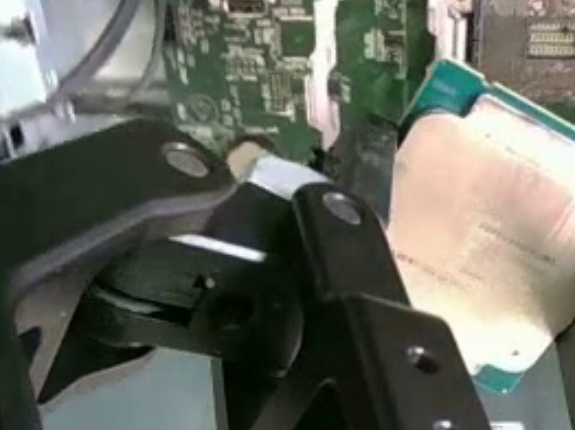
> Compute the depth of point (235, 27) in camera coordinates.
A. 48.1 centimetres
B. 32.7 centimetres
B
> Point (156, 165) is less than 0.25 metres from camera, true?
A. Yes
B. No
A
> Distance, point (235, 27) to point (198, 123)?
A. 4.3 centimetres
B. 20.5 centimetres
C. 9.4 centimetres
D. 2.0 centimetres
A
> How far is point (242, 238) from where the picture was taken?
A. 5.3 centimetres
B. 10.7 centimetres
B
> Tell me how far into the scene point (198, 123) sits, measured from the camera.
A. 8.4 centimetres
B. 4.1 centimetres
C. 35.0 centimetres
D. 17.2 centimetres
C
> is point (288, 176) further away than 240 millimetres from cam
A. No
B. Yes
A
